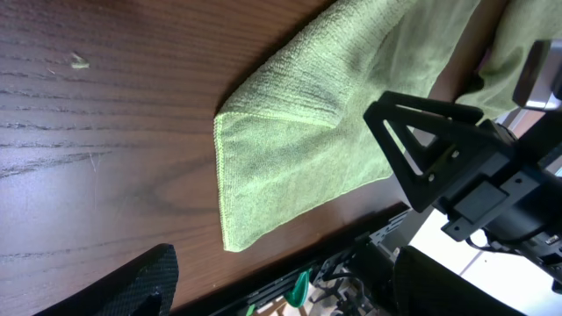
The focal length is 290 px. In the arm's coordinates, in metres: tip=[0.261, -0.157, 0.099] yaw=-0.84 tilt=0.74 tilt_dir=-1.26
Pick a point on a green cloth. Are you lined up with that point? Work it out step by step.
Green cloth: at (299, 154)
Where the gripper would land if it went straight down: (154, 113)
Error right in the picture ≈ 0.109 m
Error up in the picture ≈ -0.084 m
Picture right, in the arm's axes = (cos(yaw), sin(yaw)) = (cos(-0.84), sin(-0.84)) = (0.667, -0.745)
Picture up, in the arm's axes = (-sin(yaw), cos(yaw)) = (0.745, 0.667)
Move = error right × picture right + error up × picture up = 0.109 × (0.667, -0.745) + (-0.084) × (0.745, 0.667) = (0.010, -0.137) m
Goal = tip + move = (0.261, -0.157) + (0.010, -0.137) = (0.271, -0.294) m
Length of the move = √(0.010² + (-0.137)²) = 0.137 m
Lined up (within 0.02 m)? 0.137 ≥ 0.02, so no
